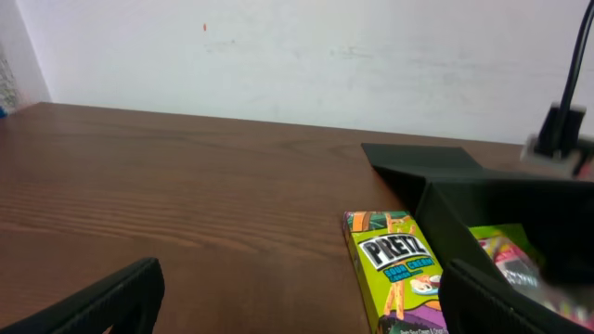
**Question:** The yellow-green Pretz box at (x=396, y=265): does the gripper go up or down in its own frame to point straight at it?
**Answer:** Down.

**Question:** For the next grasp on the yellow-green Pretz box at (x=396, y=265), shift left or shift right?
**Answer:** Right.

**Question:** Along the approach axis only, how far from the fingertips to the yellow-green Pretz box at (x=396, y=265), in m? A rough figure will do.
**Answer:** 0.14 metres.

